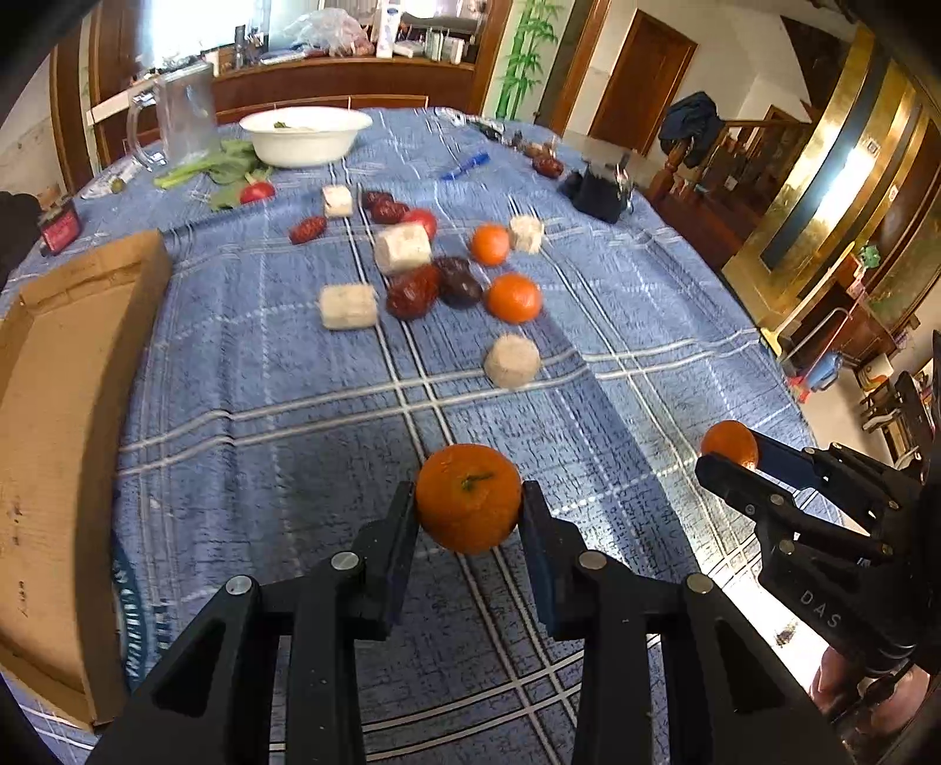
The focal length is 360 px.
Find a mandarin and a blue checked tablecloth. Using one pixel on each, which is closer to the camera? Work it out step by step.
Mandarin: pixel (469, 498), depth ≈ 10.1 cm
Blue checked tablecloth: pixel (294, 424), depth ≈ 16.3 cm
Compare the depths: 10.1 < 16.3
Closer to the camera: mandarin
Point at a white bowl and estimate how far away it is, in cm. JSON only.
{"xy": [306, 134], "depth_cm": 25.9}
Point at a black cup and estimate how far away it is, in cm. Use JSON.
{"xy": [600, 192], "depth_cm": 32.5}
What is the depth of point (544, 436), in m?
0.188
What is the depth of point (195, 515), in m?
0.125
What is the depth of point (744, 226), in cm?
192.5
